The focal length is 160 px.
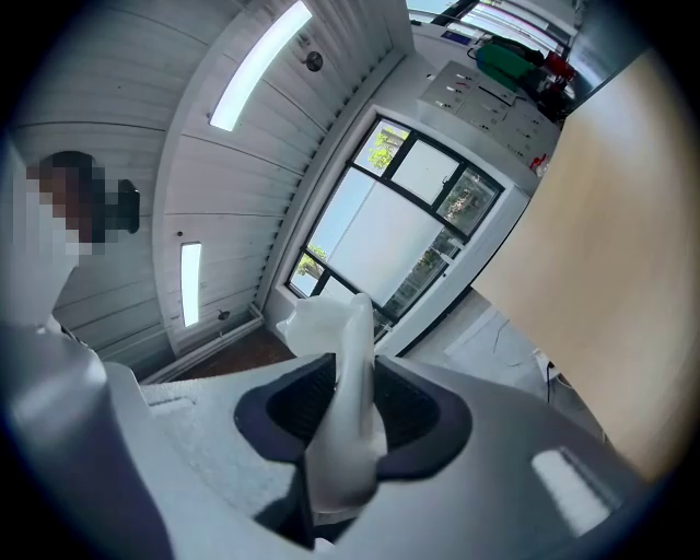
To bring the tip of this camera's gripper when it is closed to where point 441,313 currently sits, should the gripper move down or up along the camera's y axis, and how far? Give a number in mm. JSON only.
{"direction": "down", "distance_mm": 488}

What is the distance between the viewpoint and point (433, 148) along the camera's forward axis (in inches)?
73.33

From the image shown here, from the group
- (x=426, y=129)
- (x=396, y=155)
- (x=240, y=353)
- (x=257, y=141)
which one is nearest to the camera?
(x=257, y=141)

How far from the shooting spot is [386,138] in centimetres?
203.6

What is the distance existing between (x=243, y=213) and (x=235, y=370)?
261.6 centimetres

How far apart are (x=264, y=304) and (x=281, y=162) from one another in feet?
8.691

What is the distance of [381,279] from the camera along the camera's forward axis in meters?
2.603

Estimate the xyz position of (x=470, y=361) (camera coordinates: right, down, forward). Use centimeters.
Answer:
(171.5, 129.4, 201.2)

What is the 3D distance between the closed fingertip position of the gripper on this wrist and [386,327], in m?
2.774

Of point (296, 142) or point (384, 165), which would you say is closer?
point (296, 142)

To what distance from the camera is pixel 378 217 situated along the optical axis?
2389 millimetres

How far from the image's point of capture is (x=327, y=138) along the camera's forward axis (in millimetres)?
1932

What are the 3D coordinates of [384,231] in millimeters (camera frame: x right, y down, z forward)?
(434, -645, 2412)

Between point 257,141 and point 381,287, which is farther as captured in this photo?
point 381,287

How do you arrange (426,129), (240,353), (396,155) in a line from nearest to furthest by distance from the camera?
(426,129), (396,155), (240,353)

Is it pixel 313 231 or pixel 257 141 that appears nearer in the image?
pixel 257 141

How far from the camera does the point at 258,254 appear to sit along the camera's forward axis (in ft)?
8.160

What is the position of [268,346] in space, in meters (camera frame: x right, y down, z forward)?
(-1.747, 1.445, 2.973)

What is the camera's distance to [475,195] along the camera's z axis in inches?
73.56

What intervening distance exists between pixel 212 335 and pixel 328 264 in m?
2.502

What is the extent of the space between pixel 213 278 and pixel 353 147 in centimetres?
279.1

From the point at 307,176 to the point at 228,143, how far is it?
122.7 cm

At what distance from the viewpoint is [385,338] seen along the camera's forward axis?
2.586 m

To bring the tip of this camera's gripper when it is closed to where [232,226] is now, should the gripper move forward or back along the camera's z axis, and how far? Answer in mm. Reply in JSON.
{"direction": "forward", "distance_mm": 1646}

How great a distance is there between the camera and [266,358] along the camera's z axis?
278.4 cm

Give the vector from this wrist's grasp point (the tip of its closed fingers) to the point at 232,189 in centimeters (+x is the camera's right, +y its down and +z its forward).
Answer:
(-131.9, -96.9, 133.3)

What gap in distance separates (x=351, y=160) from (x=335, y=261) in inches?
65.14
